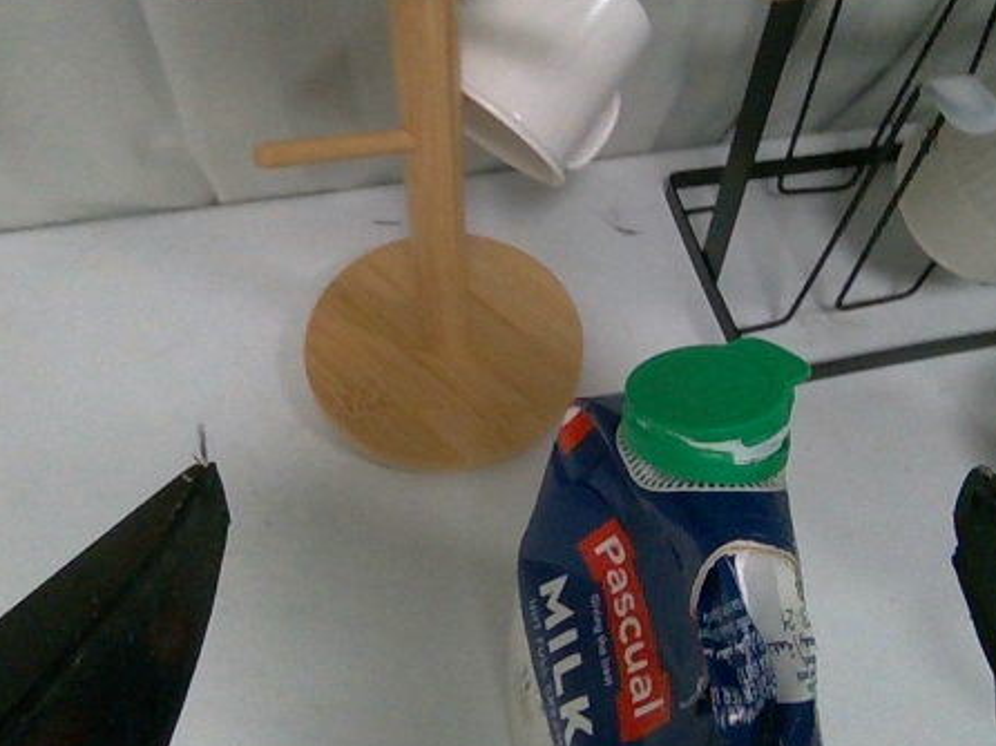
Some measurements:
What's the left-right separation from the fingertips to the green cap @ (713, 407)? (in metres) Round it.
Right by 0.03 m
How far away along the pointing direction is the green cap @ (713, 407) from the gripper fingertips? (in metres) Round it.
0.05 m
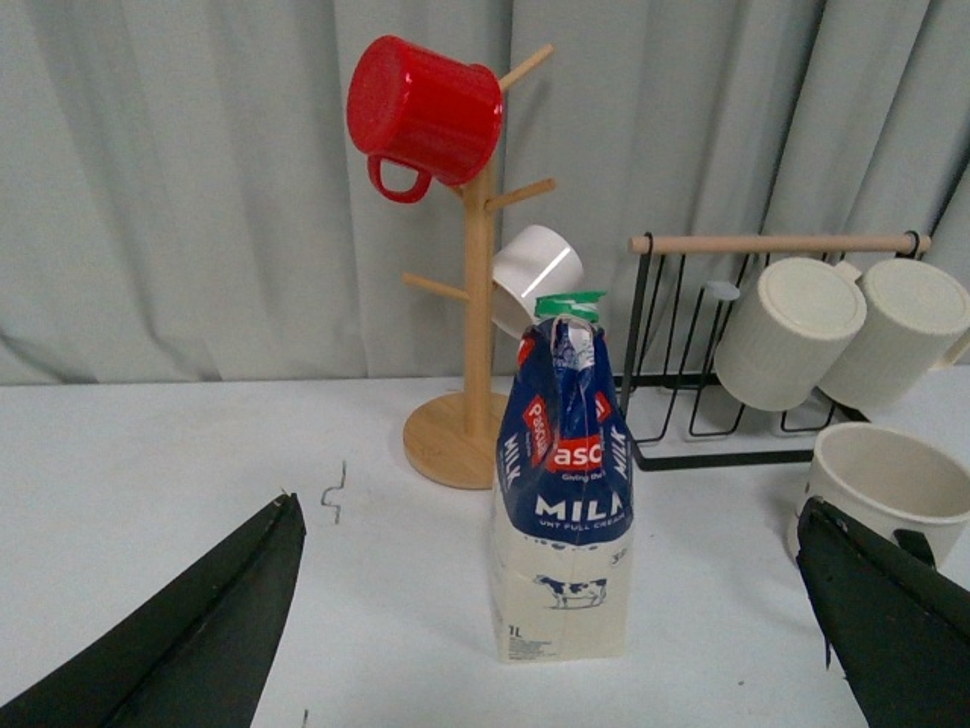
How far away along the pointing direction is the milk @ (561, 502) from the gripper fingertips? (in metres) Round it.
0.13 m
